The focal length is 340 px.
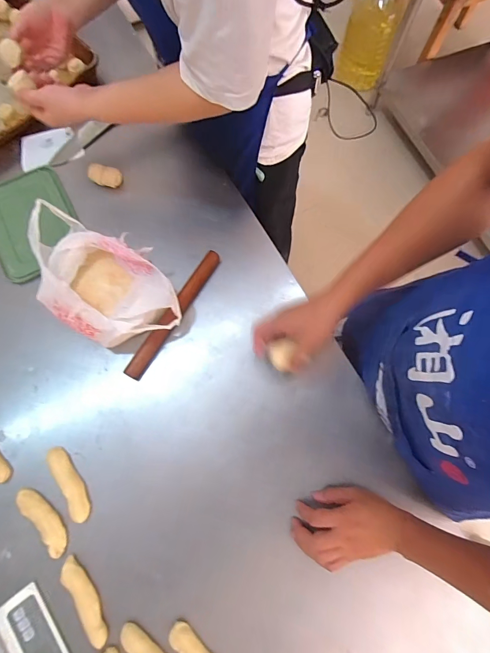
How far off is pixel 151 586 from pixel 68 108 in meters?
0.739

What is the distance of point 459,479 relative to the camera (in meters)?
0.388

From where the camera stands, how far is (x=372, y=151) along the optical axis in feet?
4.887

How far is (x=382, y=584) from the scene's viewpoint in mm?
543

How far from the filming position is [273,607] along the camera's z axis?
20.45 inches

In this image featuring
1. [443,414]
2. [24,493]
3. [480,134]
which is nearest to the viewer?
[443,414]

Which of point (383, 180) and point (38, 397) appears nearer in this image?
point (38, 397)

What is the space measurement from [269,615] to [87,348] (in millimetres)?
523

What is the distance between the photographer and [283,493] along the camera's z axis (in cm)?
56.5

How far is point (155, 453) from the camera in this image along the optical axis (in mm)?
566

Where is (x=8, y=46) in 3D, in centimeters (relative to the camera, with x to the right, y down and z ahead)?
(-39.7, -47.0, 57.1)

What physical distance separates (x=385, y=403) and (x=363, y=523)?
174mm

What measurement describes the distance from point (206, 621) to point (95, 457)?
29.6 centimetres

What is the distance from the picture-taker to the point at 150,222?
2.290ft

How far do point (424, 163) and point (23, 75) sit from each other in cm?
152.3

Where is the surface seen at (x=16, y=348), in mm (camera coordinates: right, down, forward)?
(-418, 40, 626)

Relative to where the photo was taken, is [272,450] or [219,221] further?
[219,221]

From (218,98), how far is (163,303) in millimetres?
301

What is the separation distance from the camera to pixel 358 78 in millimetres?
1689

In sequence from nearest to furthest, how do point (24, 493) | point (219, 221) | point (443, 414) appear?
point (443, 414) → point (24, 493) → point (219, 221)

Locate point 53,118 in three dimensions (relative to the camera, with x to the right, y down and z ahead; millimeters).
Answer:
(-312, -338, 554)

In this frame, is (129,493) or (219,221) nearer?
(129,493)

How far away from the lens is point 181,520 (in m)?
0.551
